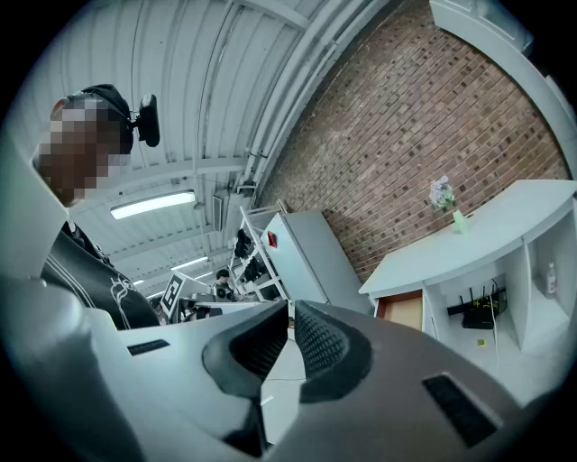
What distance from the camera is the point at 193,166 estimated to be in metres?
1.54

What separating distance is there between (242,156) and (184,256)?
3712mm

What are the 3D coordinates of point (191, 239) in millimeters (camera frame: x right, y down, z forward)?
(-2731, 143, 3338)

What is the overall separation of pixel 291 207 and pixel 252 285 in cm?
153.0

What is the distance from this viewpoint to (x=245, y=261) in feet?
7.45

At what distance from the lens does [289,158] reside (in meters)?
1.82

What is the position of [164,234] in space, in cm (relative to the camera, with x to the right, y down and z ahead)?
(-300.0, -0.8, 260.5)

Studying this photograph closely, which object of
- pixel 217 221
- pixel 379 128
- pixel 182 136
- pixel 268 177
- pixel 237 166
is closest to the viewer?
pixel 379 128

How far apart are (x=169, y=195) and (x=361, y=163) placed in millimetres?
2356

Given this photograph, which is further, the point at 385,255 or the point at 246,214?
the point at 246,214

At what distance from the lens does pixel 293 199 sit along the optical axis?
6.513ft

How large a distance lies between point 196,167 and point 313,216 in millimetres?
1790

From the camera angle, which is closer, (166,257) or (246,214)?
(246,214)

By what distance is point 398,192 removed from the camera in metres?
0.93

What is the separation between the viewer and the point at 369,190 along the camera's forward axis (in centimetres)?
112.9

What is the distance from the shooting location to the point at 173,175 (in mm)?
1497

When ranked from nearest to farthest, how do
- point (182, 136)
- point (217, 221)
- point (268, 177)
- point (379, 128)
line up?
point (379, 128) → point (182, 136) → point (268, 177) → point (217, 221)

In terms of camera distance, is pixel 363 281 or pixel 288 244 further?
pixel 363 281

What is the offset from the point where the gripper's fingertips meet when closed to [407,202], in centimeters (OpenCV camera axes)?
(97.7, -31.4, 78.5)

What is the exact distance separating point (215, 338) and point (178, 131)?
227.4cm

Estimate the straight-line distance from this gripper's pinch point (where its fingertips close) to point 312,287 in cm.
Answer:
109.7

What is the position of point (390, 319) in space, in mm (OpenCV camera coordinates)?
(628, 528, 644)

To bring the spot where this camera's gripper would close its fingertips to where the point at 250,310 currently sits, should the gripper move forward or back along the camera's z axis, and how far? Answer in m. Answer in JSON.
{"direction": "back", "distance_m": 0.020}

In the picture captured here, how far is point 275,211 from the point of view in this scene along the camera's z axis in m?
2.00

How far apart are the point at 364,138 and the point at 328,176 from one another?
0.54m

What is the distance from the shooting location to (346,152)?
1.19 m

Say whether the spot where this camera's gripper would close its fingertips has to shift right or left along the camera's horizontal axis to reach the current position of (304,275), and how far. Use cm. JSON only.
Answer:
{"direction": "right", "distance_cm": 13.8}
